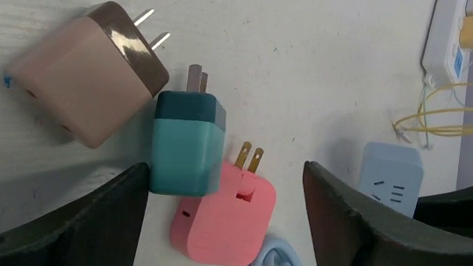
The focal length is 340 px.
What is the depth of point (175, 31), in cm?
17.8
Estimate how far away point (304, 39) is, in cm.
25.9
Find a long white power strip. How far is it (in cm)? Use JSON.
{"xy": [451, 11], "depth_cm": 44.9}
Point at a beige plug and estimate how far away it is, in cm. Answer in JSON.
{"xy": [91, 82], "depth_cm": 12.5}
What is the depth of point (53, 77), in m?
0.117
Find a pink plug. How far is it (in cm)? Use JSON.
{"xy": [223, 218], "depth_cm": 19.3}
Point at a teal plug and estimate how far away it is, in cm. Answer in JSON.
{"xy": [186, 143], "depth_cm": 14.5}
